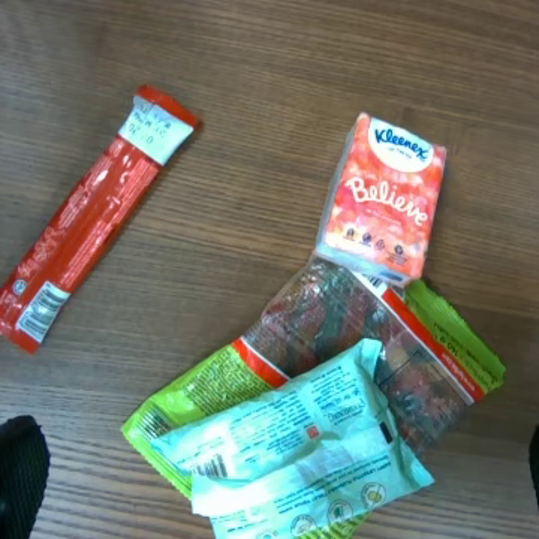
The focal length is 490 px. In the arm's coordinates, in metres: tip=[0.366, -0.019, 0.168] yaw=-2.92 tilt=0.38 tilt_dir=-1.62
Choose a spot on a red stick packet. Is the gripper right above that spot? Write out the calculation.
Red stick packet: at (18, 313)
Going straight down, the gripper lands at: (256, 302)
Offset right in the image ≈ -0.124 m
Offset up in the image ≈ -0.005 m
Image right, in the arm's axes = (cos(yaw), sin(yaw)) = (cos(-2.92), sin(-2.92)) = (-0.976, -0.220)
Image up, in the arm's axes = (-sin(yaw), cos(yaw)) = (0.220, -0.976)
Move = offset right × image right + offset up × image up = -0.124 × (-0.976, -0.220) + (-0.005) × (0.220, -0.976) = (0.120, 0.032) m
Target = tip + move = (0.366, -0.019) + (0.120, 0.032) = (0.486, 0.013) m
Length of the move = √(0.120² + 0.032²) = 0.124 m
Lined up (within 0.02 m)? 0.124 ≥ 0.02, so no
